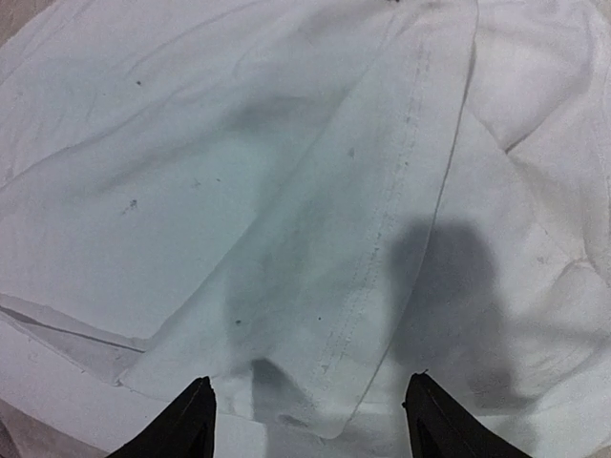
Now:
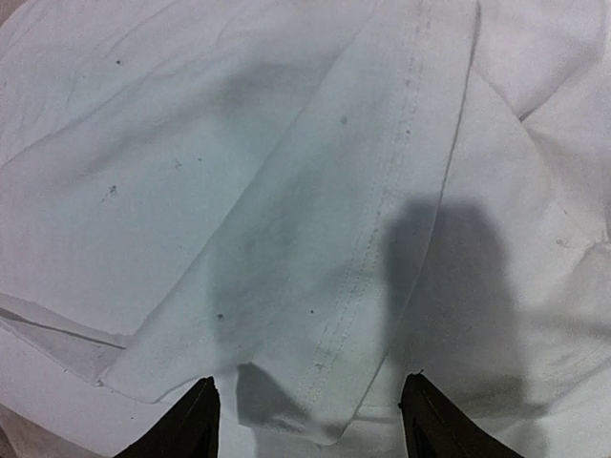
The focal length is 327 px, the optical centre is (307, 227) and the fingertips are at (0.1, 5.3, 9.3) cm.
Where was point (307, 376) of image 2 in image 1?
[314, 376]
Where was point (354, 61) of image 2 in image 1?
[361, 99]
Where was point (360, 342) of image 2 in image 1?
[361, 345]
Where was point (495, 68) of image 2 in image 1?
[486, 104]
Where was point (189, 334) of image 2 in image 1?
[208, 338]
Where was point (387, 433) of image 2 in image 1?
[385, 428]
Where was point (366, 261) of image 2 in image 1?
[367, 276]
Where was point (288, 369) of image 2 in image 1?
[297, 370]
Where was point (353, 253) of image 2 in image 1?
[357, 268]
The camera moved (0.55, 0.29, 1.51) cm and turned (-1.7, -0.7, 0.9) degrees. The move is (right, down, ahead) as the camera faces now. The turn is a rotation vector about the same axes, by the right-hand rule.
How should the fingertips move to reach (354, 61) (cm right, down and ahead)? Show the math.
Same point in image 1: (361, 99)
Lens distortion: too large to triangulate
Depth ≈ 10.0 cm
Right of the camera ≈ 1.6 cm
Down from the camera ≈ -5.6 cm
From the fingertips = (right, down, depth) − fingertips = (1.6, -5.6, 10.0) − (0.1, 5.3, 9.3) = (1.5, -10.9, 0.7) cm
Would closing now pinch that exact spot? no
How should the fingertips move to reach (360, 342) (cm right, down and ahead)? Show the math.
Same point in image 1: (361, 345)
Lens distortion: small
Without the rotation = (361, 345) rotated by (1.7, 0.7, -0.9) degrees = (366, 334)
Shift in y = 334 − 342 = -8 px, too small to triangulate
Depth ≈ 10.2 cm
Right of the camera ≈ 1.8 cm
Down from the camera ≈ 3.8 cm
From the fingertips = (right, down, depth) − fingertips = (1.8, 3.8, 10.2) − (0.1, 5.3, 9.3) = (1.7, -1.5, 0.9) cm
Would closing now pinch that exact spot? maybe
